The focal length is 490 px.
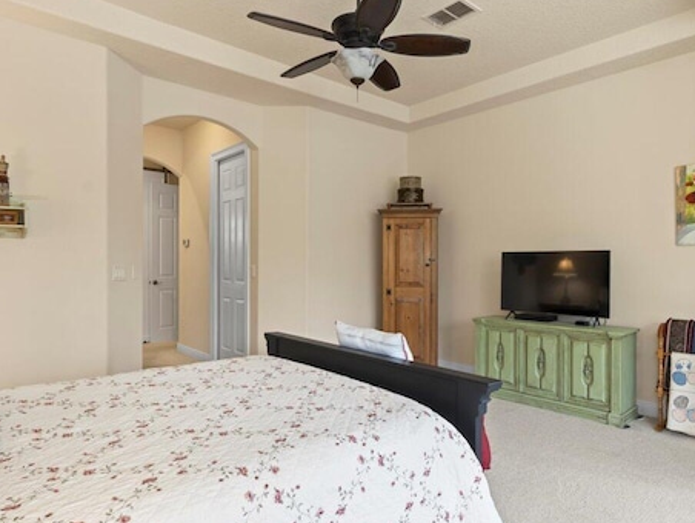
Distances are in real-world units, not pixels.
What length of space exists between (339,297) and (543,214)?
217cm

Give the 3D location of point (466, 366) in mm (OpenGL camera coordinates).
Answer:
(1276, -1124, -5104)

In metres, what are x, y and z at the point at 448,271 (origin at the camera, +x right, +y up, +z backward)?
(1.12, -0.11, -5.35)

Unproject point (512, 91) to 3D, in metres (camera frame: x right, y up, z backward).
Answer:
(1.50, 1.53, -4.37)

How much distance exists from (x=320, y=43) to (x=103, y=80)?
5.26 ft

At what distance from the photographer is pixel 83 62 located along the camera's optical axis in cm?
362

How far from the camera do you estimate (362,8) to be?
2.39 metres

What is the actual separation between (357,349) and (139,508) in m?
1.49

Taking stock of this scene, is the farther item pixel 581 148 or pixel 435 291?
pixel 435 291

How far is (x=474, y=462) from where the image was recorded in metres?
1.84

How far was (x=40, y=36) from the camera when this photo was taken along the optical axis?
3.44 metres

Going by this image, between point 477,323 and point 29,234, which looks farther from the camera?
point 477,323

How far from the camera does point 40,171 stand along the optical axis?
11.3 ft

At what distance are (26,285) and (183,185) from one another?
3508 mm

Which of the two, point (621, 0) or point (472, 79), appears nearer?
point (621, 0)

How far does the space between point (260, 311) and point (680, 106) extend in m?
3.97

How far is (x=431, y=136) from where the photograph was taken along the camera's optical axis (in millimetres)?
5498

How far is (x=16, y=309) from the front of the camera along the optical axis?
3.36 m

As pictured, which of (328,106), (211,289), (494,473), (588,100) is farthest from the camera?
(211,289)

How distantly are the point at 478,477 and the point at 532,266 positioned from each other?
2.77 meters

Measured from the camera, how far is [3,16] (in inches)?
129

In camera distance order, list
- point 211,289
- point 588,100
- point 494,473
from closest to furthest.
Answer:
point 494,473, point 588,100, point 211,289

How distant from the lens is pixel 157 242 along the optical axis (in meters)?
7.24
